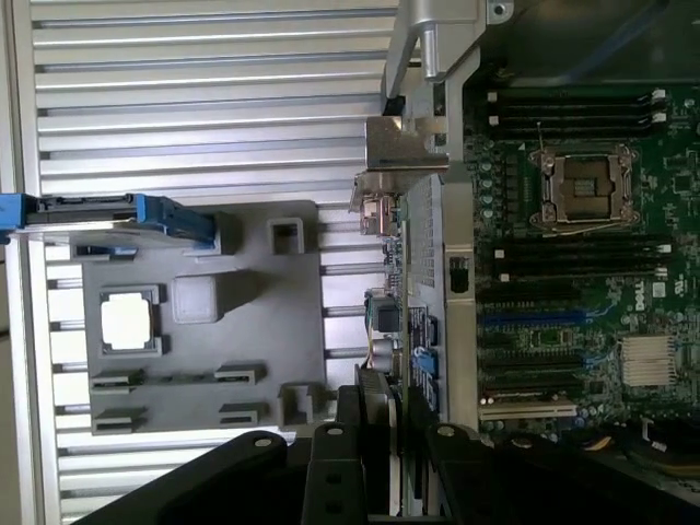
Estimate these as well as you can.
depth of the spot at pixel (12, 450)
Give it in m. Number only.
0.400
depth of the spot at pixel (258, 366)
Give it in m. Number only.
0.394
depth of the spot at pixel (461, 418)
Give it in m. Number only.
0.236
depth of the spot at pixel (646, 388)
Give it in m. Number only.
0.390
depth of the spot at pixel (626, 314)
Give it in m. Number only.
0.389
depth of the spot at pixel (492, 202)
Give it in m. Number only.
0.383
